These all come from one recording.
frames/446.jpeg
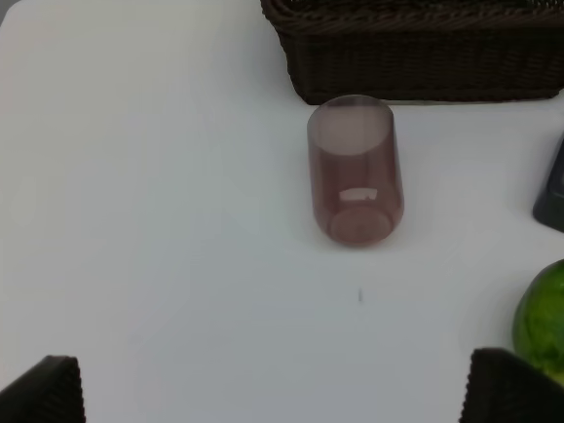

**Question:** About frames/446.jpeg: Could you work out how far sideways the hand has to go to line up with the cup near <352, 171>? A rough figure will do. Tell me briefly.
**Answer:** Approximately 0.06m right.

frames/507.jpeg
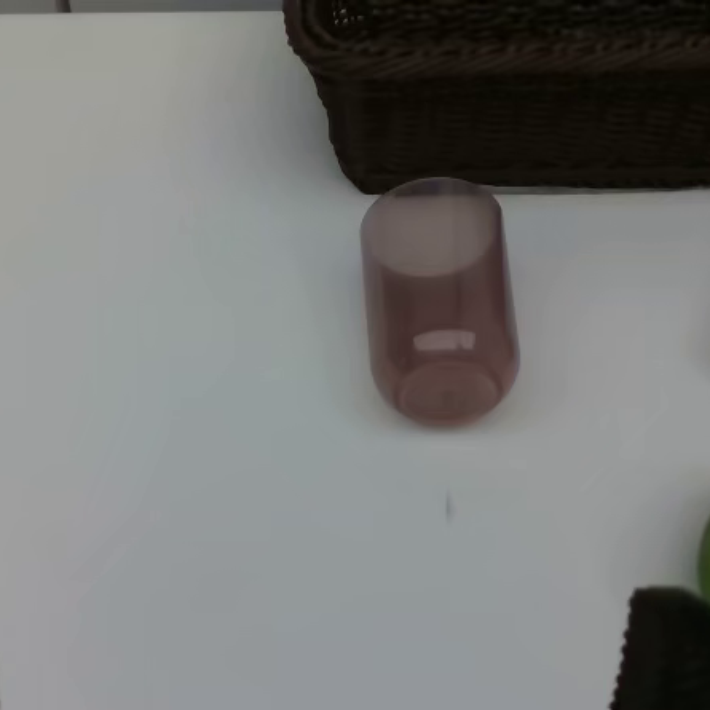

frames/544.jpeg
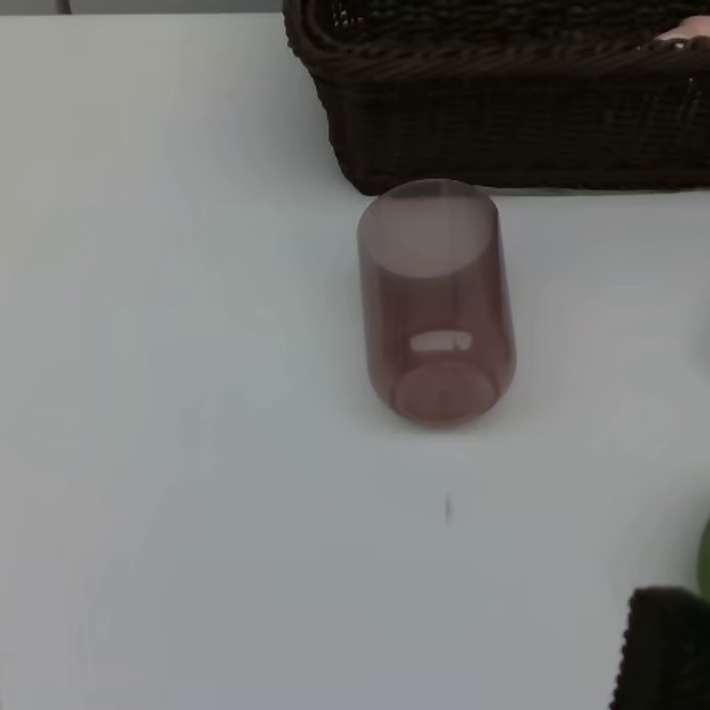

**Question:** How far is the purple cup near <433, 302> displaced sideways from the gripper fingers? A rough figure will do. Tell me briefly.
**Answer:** Maybe 0.06m right.

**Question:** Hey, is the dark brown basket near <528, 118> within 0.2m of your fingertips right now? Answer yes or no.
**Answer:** No

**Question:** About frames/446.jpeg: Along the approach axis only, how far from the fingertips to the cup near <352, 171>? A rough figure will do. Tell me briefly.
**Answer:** Close to 0.28m.

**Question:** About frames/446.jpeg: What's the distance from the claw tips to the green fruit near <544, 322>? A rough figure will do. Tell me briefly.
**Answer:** The fingertips are 0.26m from the green fruit near <544, 322>.

